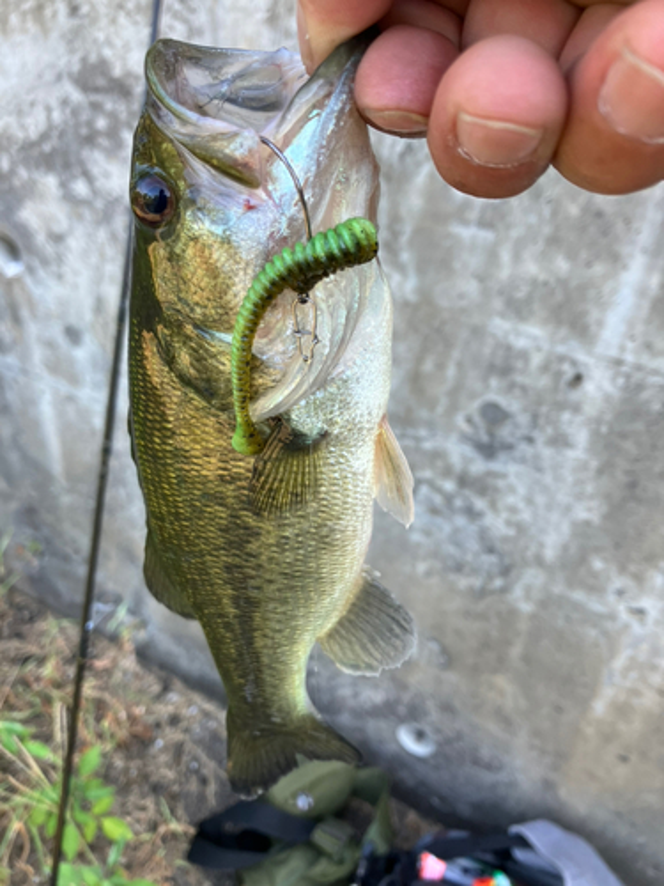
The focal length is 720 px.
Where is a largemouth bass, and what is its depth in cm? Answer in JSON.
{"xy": [300, 408], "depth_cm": 17.3}
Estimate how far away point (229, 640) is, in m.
0.209
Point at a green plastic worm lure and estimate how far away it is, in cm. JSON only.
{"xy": [271, 286], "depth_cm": 11.7}
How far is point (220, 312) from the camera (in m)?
0.160
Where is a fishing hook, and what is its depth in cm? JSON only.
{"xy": [303, 295], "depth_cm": 13.3}
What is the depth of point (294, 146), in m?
0.140
